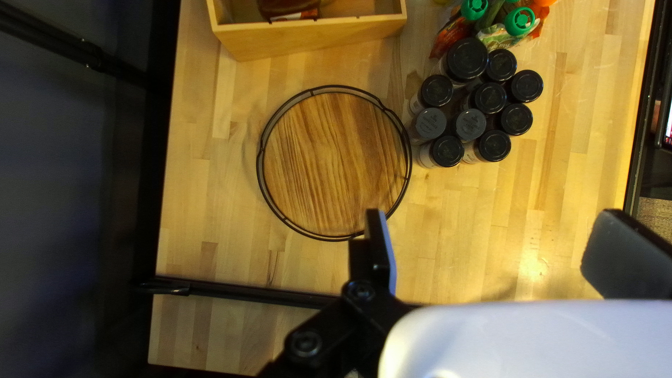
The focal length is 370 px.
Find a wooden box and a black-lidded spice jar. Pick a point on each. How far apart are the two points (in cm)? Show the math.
Wooden box: pixel (355, 21), depth ≈ 51.6 cm
Black-lidded spice jar: pixel (442, 151), depth ≈ 49.9 cm
Gap across the image ≈ 21.9 cm
Depth gap = 51.6 - 49.9 = 1.7 cm
Straight-line distance = √(gap across the image² + depth gap²) = √(21.9² + 1.7²) = 22.0 cm
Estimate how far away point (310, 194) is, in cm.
59.0
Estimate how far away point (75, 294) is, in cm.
63.4
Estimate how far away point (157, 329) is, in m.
0.632
